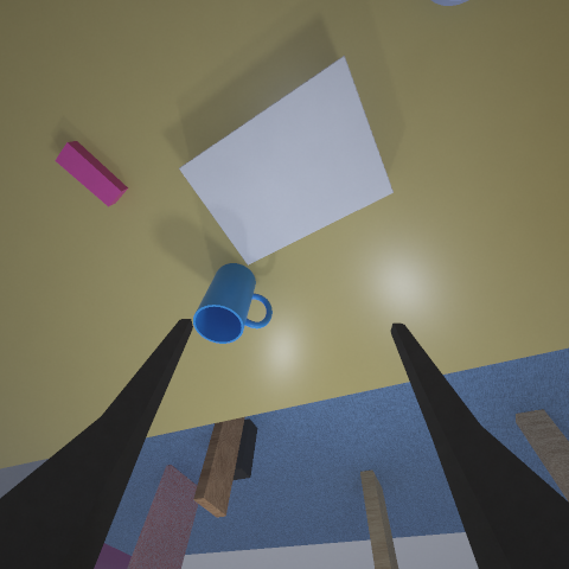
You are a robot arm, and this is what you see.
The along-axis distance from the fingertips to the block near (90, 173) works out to 12.0 inches.
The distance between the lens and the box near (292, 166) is 13.2 inches.
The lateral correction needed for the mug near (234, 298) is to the left.
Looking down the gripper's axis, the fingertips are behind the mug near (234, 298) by 8.9 inches.
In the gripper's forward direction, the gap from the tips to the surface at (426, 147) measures 12.3 inches.
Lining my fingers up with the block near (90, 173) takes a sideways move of 10.7 inches left.
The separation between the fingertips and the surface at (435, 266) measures 16.1 inches.
